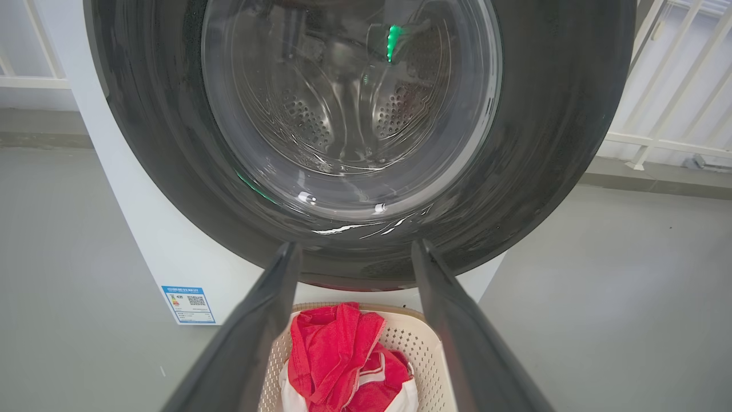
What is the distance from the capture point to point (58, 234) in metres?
0.624

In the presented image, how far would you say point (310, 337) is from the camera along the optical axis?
0.434m

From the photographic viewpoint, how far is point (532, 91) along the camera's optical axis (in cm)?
30.2

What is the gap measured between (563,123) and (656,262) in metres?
1.096

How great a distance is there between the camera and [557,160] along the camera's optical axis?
32.2 centimetres

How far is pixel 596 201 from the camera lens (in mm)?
1242

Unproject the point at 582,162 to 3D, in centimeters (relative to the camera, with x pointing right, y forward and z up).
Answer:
(24.7, 31.0, 6.5)

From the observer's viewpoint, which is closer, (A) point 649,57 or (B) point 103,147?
(B) point 103,147

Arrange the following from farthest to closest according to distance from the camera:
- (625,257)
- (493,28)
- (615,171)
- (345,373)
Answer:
(615,171)
(625,257)
(345,373)
(493,28)

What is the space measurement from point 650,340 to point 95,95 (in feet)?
3.932

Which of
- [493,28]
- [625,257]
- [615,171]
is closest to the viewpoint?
[493,28]

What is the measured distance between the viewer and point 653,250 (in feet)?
3.339

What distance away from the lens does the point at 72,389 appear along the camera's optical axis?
409mm

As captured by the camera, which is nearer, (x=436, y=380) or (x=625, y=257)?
(x=436, y=380)

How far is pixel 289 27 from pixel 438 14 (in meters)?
0.164

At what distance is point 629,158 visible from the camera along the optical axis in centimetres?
138.3

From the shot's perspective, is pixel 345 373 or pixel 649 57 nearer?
pixel 345 373

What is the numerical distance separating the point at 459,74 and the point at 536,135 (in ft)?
0.383

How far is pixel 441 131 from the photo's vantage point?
0.374 m

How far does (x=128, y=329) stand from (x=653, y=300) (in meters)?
1.360

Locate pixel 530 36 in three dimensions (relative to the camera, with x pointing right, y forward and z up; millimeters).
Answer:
(169, 277, 189)

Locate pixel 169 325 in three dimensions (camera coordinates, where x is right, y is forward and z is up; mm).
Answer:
(-378, 518, -204)

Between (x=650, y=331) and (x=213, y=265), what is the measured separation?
1074 millimetres
